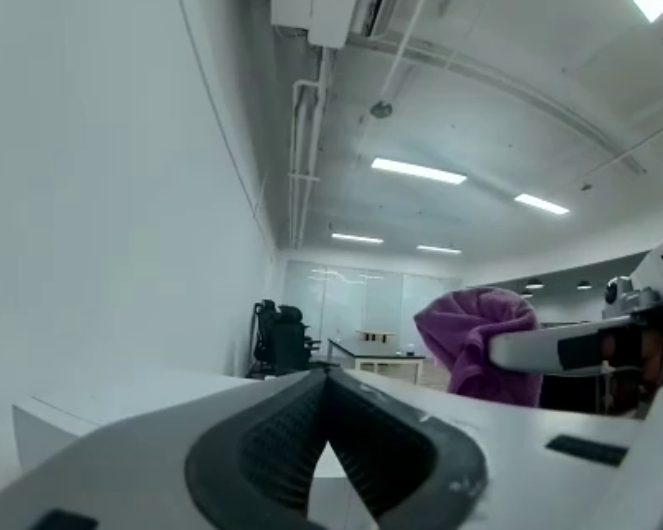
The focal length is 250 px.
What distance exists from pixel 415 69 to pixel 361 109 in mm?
858

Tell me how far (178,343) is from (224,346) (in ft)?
3.390

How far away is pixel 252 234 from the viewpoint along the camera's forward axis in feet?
9.169

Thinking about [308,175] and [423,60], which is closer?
[423,60]

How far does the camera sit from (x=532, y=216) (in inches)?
190.03

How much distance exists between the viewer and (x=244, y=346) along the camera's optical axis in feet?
10.065

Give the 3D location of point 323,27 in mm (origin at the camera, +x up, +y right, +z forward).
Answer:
(1475, -38, 1164)

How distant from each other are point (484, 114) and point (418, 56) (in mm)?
1406

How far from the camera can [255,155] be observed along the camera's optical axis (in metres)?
2.332

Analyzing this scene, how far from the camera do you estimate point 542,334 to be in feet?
0.420

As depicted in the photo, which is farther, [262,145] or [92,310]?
[262,145]

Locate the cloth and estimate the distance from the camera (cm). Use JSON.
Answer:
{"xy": [472, 341], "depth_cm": 16.0}

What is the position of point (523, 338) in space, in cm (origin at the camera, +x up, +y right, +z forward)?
(-4.8, 12.4, 13.6)

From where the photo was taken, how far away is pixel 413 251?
5.751 m

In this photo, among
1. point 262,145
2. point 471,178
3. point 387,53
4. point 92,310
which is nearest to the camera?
point 92,310

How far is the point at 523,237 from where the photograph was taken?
5.739 metres

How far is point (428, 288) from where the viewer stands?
564.1 cm

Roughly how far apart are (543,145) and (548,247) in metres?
3.240
